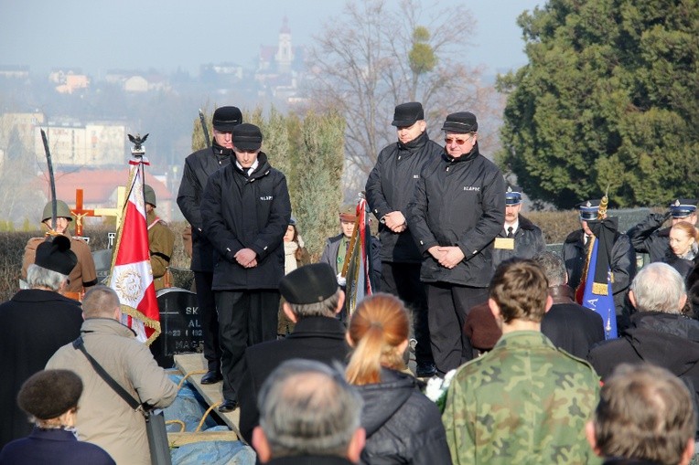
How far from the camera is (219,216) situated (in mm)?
7840

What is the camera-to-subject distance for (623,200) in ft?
98.9

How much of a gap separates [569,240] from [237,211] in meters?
3.93

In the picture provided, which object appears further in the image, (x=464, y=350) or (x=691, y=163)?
(x=691, y=163)

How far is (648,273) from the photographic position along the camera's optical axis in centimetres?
586

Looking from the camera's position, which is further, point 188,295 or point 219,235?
point 188,295

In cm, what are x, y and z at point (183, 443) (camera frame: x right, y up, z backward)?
(-127, -161, -803)

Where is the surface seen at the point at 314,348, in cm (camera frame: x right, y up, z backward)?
(-16, -53, -476)

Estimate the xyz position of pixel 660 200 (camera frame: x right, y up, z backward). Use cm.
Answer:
(851, 88, -2883)

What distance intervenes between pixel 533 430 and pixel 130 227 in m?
5.35

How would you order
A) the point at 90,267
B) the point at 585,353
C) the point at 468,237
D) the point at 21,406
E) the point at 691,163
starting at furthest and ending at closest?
the point at 691,163 > the point at 90,267 > the point at 468,237 > the point at 585,353 > the point at 21,406

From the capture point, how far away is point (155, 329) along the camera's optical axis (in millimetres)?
8625

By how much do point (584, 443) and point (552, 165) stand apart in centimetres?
2964

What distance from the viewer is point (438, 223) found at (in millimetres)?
7691

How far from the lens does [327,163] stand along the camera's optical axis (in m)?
21.0

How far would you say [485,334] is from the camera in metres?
5.82

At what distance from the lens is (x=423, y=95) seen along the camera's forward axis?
58.9m

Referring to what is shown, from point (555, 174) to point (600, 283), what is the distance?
950 inches

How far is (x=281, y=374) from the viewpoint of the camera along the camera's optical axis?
9.91ft

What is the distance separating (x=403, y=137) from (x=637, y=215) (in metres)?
12.7

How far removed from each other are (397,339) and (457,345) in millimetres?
3530

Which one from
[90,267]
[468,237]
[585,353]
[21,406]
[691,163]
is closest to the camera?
[21,406]

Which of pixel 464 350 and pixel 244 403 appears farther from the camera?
pixel 464 350
